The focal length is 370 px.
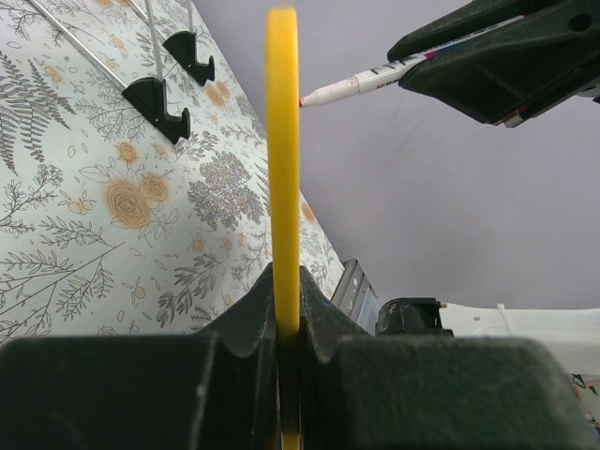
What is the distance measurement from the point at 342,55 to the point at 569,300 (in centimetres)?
57.5

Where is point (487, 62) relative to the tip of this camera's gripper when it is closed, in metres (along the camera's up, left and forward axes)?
(0.100, -0.098, 0.030)

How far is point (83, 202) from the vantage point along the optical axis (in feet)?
0.89

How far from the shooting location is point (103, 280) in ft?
0.84

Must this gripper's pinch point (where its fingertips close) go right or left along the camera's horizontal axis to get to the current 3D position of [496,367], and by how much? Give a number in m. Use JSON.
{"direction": "right", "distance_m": 0.019}

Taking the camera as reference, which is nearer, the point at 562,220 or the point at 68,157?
the point at 68,157

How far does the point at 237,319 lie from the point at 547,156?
0.64 meters

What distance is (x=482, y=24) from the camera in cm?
18.1

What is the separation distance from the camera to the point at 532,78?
0.20m

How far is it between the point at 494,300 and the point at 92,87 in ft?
2.31

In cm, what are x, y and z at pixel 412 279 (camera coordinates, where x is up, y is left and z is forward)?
(-9.9, -23.2, 70.7)

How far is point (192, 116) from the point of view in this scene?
45.2cm

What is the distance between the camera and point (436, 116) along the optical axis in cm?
59.1

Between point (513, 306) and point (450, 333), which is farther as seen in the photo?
point (513, 306)

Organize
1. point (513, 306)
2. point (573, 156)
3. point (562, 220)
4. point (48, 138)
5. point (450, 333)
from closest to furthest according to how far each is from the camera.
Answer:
point (48, 138) → point (450, 333) → point (573, 156) → point (562, 220) → point (513, 306)

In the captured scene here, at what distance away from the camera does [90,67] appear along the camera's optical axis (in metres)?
0.34

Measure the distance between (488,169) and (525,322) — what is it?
0.30m

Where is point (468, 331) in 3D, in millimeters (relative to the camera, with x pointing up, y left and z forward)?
(-107, -183, 381)

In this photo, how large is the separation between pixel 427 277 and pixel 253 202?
1.288 feet

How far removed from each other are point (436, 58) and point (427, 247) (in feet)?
1.78

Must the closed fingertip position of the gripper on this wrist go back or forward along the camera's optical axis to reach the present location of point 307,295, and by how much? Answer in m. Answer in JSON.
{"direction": "back", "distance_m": 0.041}

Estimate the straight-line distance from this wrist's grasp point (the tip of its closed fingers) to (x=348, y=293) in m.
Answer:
0.50

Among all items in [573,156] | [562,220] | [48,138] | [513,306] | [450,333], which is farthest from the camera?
[513,306]

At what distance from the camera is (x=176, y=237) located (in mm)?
338

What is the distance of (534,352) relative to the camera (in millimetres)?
33

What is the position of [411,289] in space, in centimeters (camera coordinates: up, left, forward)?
(-11.8, -23.1, 71.5)

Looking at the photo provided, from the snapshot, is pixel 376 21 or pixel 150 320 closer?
pixel 150 320
